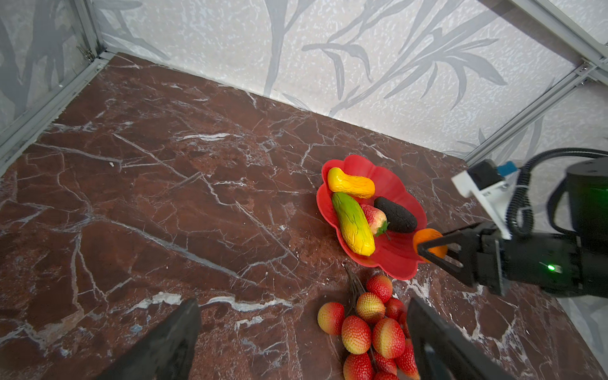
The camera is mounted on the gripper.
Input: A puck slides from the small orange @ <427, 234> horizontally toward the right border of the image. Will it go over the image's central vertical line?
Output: No.
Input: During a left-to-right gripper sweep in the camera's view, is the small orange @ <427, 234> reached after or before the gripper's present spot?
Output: After.
